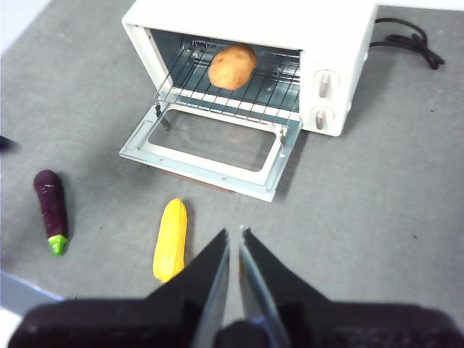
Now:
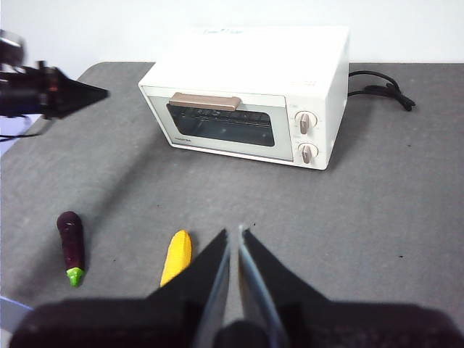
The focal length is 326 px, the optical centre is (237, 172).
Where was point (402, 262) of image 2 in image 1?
[416, 243]
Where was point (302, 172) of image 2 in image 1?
[312, 137]
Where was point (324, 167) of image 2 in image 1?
[338, 134]
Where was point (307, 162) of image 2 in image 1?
[320, 127]
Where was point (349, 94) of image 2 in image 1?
[370, 46]
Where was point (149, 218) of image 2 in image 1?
[139, 181]
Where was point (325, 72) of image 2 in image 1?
[356, 21]
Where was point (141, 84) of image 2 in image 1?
[124, 21]
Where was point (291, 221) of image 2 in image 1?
[297, 192]
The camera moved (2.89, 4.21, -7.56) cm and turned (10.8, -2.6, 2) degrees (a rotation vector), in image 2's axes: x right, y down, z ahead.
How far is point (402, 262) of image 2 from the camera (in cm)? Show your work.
In image 1: (416, 243)
Lens distortion: small
Corrected for the turn = (416, 243) rotated by (-10.8, 2.6, -2) degrees = (451, 307)
Shift in x = 451 - 402 = 49 px
Pixels from centre = 451 - 237 = 214 px
Depth = (focal length × move right - pixels from centre × move ahead) / shift = (326 × 2.89 - 214 × (-7.56)) / 49 = (942.14 - (-1617.84)) / 49 = 2559.98 / 49 = 52.2 cm
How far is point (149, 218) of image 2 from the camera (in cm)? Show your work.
In image 1: (139, 181)
Lens distortion: small
Corrected for the turn = (139, 181) rotated by (-10.8, 2.6, -2) degrees = (154, 246)
Shift in y = 246 - 218 = 28 px
Pixels from centre = 246 - 172 = 74 px
Depth = (focal length × move down - pixels from centre × move ahead) / shift = (326 × 4.21 - 74 × (-7.56)) / 28 = (1372.46 - (-559.44)) / 28 = 1931.9 / 28 = 69.0 cm
